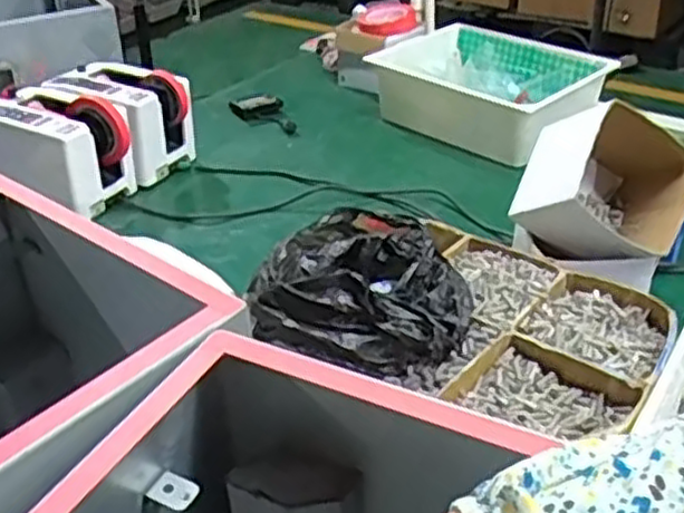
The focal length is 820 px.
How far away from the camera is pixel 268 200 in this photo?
120.2cm

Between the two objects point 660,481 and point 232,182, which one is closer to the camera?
point 660,481

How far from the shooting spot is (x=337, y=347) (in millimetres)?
707

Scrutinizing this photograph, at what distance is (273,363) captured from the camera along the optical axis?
0.465 m

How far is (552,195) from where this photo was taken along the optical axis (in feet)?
2.802

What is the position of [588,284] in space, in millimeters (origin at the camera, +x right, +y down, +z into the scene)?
(254, 29, 849)

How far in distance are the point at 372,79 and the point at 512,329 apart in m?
0.846

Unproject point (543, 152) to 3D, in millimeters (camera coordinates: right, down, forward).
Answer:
(219, -113, 890)

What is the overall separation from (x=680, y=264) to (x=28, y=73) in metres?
1.085

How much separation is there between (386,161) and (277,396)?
851 millimetres

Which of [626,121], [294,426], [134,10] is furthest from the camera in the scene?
[134,10]

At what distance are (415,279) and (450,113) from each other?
0.573 m

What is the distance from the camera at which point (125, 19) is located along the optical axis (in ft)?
7.721

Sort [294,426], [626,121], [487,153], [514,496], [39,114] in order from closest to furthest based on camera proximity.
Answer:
[514,496], [294,426], [626,121], [39,114], [487,153]

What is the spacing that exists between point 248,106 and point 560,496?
1218 mm

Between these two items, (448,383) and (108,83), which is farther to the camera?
(108,83)

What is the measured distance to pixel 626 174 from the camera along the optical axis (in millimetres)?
959

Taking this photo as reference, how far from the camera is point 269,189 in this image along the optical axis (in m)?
1.238

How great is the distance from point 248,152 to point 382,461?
915 mm

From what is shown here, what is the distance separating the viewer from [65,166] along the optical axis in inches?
44.01

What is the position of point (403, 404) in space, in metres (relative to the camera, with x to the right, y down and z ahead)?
(0.033, 0.079, 0.435)

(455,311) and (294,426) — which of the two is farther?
(455,311)

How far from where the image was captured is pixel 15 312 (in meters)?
0.714
